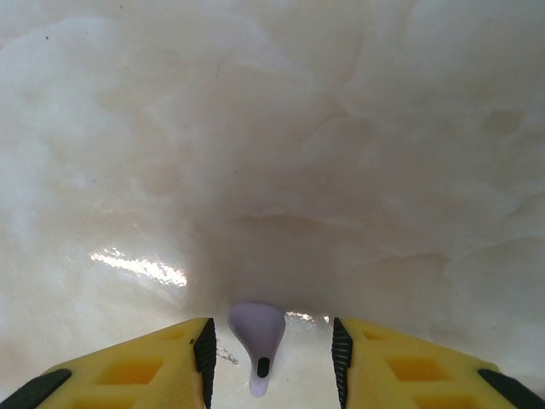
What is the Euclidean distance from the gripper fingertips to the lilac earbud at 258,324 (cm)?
The gap is 0.5 centimetres.

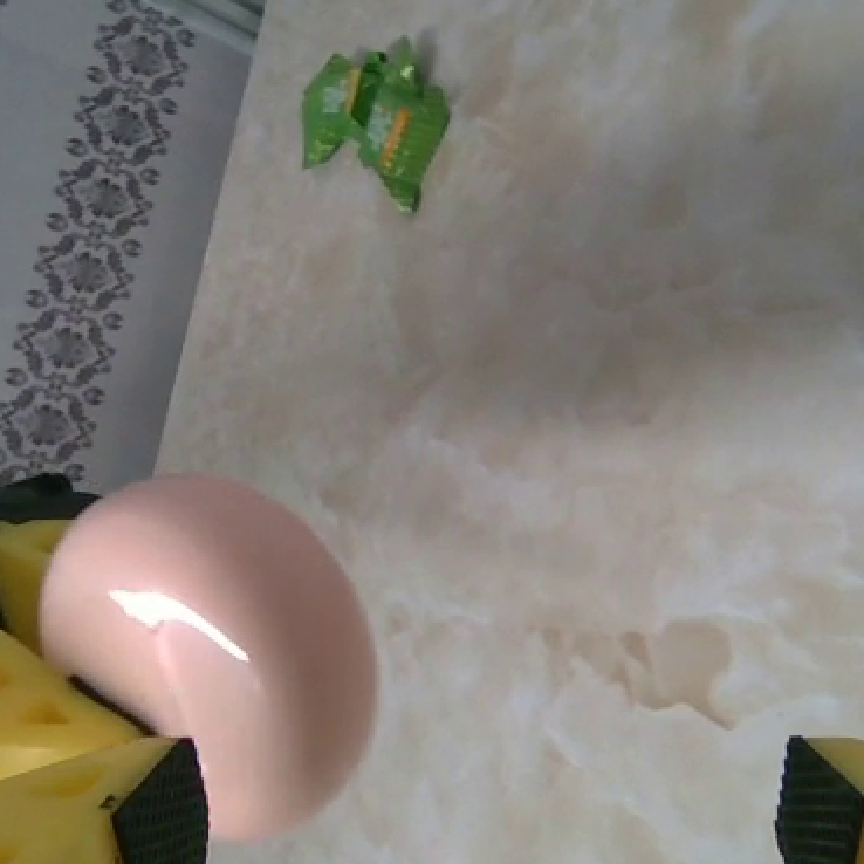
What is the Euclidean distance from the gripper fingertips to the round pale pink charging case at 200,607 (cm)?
The gap is 3.9 centimetres.

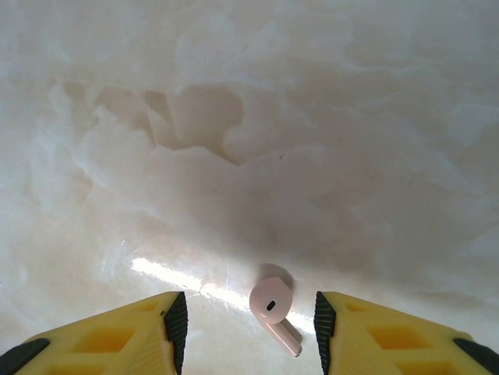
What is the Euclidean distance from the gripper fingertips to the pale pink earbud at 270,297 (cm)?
The gap is 2.2 centimetres.

